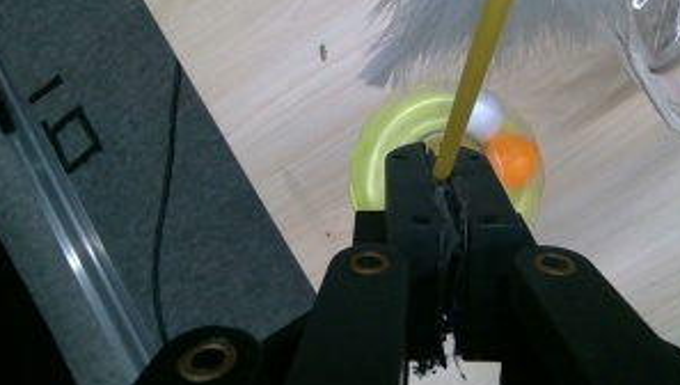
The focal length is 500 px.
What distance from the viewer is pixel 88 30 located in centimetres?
121.1

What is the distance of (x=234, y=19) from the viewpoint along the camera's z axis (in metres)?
0.434

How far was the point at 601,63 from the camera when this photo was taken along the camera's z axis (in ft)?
1.194

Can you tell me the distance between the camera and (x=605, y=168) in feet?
1.206

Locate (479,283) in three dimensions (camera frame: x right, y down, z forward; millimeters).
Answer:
(24, 15, 84)

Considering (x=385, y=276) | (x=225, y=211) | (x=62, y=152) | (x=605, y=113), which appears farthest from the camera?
(x=62, y=152)

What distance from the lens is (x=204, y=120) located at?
115.7 centimetres

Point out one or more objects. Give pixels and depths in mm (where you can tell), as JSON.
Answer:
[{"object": "orange ball", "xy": [516, 159]}, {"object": "grey-white feather", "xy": [557, 1]}, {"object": "metal rail", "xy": [76, 230], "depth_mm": 1243}]

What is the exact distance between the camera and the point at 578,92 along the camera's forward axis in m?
0.369

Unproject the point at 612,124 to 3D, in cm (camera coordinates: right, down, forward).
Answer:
(21.2, -5.2, 36.4)

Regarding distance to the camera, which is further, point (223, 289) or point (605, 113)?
point (223, 289)

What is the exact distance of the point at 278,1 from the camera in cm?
42.4

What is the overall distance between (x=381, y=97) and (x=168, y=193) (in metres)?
0.894

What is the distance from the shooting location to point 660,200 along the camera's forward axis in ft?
1.179

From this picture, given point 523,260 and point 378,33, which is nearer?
point 523,260

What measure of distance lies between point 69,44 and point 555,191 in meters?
1.222

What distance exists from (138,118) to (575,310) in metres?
1.250

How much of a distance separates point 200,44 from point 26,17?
106.4 cm
